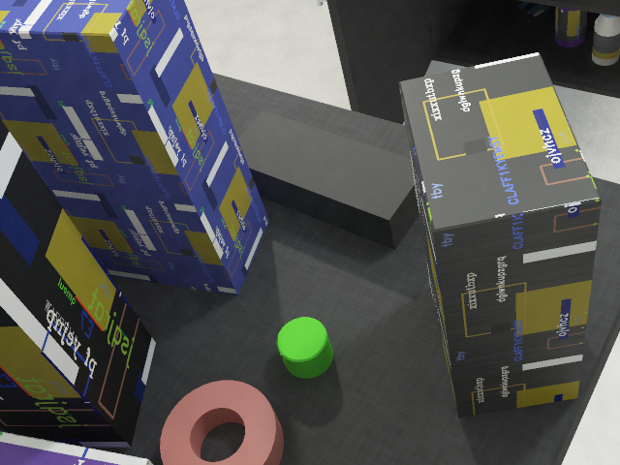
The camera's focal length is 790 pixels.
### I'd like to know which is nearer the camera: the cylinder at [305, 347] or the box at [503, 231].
the box

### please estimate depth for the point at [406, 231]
52.4 cm

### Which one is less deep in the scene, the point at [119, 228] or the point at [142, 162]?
the point at [142, 162]

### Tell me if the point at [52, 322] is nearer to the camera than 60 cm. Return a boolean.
true

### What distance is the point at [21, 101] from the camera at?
41.9 cm

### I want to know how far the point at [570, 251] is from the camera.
32.7 cm

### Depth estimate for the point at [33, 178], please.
38.2 cm

